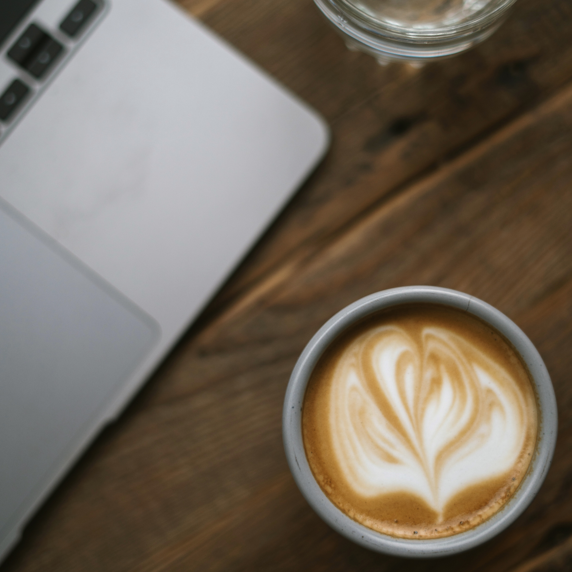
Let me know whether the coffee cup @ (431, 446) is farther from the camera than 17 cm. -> yes
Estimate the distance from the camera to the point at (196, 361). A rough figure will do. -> around 31 cm
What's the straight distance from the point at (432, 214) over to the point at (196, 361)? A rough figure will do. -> around 11 cm
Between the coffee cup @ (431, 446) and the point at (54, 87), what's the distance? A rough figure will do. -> around 18 cm
